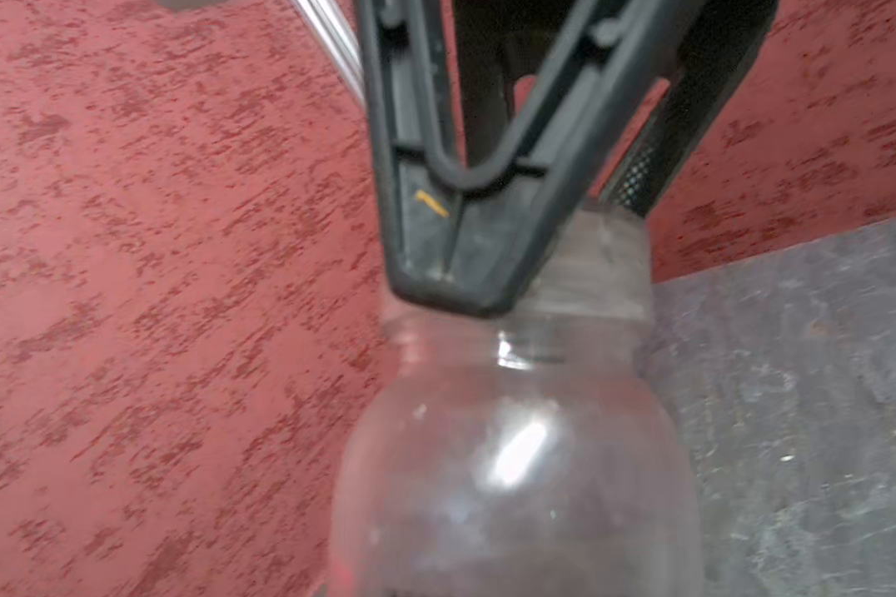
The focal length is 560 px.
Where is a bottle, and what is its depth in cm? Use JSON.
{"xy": [553, 545], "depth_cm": 6.0}
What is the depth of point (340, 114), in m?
0.743
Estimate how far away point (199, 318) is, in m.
0.554
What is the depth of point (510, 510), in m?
0.061
